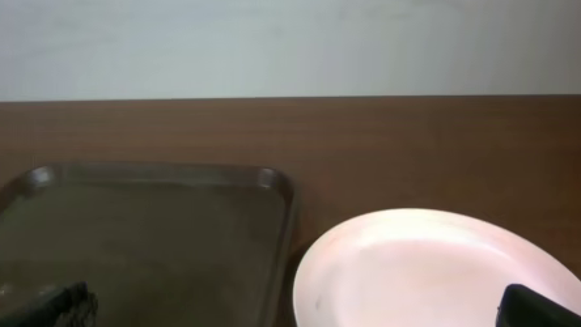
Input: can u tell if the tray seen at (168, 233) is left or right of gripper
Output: left
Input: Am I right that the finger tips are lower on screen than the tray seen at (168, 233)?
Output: yes
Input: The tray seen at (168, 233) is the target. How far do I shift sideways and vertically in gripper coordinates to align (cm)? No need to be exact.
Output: left: 11, down: 15
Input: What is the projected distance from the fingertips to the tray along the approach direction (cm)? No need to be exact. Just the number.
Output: 24
